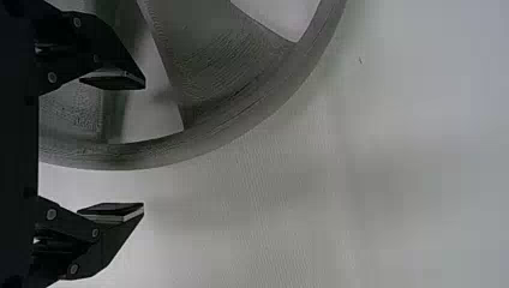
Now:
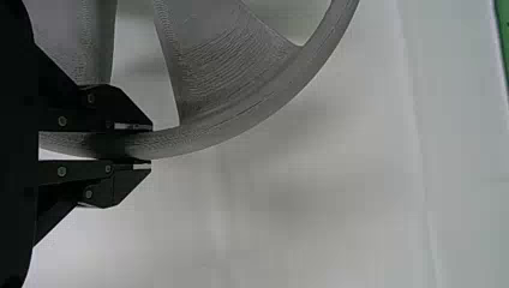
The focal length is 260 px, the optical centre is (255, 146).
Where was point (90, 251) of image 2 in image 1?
[179, 277]
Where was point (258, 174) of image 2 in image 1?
[399, 165]
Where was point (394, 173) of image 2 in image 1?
out of view
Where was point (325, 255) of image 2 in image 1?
out of view
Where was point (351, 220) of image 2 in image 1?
out of view
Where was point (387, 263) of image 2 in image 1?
out of view
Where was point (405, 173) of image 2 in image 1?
out of view
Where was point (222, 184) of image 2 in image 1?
[346, 182]
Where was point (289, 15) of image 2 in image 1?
out of view
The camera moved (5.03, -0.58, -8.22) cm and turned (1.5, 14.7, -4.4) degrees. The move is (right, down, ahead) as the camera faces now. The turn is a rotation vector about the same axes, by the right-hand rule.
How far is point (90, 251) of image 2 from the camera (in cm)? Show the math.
Same point in image 1: (179, 277)
Lens distortion: small
With the camera's turn undone = (179, 277) rotated by (-1.5, -14.7, 4.4) degrees = (85, 293)
Disparity in y = 293 − 251 = 42 px
Pixels from centre = 293 − 146 = 147 px
Depth = (focal length × move down − pixels from centre × move ahead) / disparity = (260 × (-0.58) − 147 × (-8.22)) / 42 = (-150.8 − (-1208.34)) / 42 = 1057.54 / 42 = 25.2 cm
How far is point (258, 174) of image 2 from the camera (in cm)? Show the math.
Same point in image 1: (399, 165)
Lens distortion: small
With the camera's turn undone = (399, 165) rotated by (-1.5, -14.7, 4.4) degrees = (320, 177)
Disparity in x = 320 − 258 = 62 px
Pixels from centre = 320 − 255 = 65 px
Depth = (focal length × move right − pixels from centre × move ahead) / disparity = (260 × 5.03 − 65 × (-8.22)) / 62 = (1307.8 − (-534.3)) / 62 = 1842.1 / 62 = 29.7 cm
